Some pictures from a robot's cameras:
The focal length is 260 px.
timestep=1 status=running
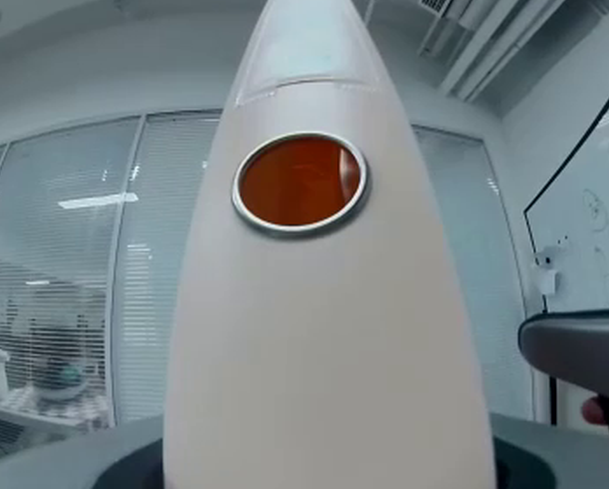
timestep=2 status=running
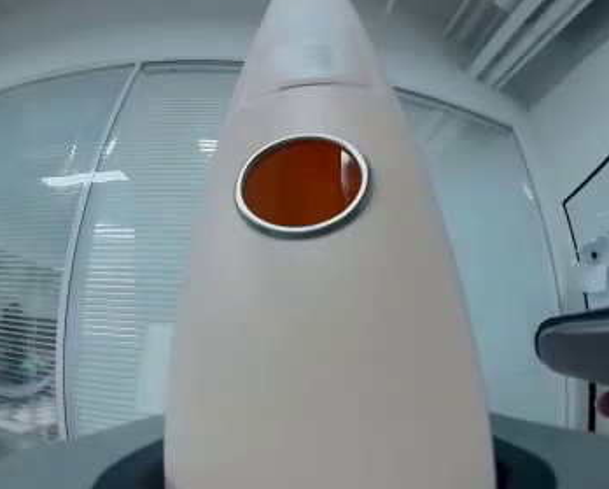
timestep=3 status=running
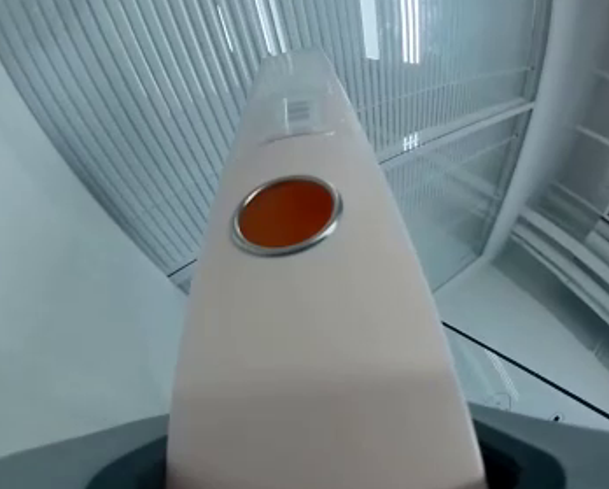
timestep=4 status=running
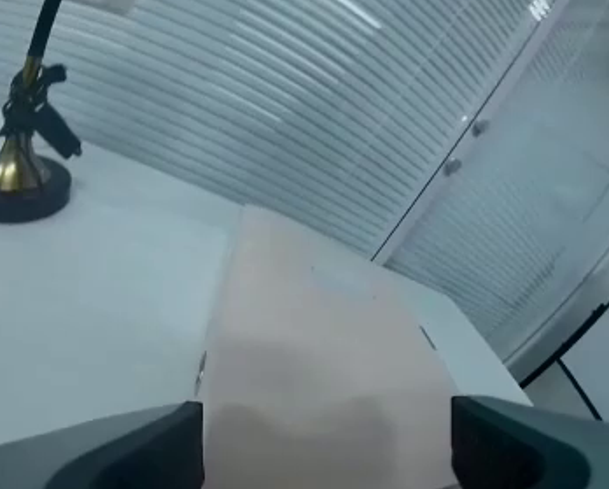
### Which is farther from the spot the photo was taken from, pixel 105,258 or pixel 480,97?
Pixel 480,97

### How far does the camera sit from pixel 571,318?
Approximately 0.83 metres

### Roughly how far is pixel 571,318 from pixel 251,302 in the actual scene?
Approximately 1.45 metres

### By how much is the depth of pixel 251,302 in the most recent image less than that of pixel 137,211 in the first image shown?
1.03 metres

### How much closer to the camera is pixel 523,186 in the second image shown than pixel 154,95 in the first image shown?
0.18 metres

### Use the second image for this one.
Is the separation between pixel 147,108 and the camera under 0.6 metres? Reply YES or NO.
NO

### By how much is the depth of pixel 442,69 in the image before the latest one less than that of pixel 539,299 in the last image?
0.20 metres

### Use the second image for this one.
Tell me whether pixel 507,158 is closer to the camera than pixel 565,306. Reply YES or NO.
NO

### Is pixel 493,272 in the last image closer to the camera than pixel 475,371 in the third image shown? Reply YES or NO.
YES

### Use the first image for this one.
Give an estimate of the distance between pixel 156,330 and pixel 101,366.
Approximately 0.31 metres

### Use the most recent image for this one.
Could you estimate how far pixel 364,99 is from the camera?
Approximately 0.46 metres

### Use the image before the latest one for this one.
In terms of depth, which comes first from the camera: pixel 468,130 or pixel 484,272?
Pixel 468,130

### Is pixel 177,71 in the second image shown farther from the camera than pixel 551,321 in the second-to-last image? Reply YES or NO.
NO

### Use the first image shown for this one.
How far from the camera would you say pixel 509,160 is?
Approximately 1.55 metres

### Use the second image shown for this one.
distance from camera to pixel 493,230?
Approximately 1.07 metres

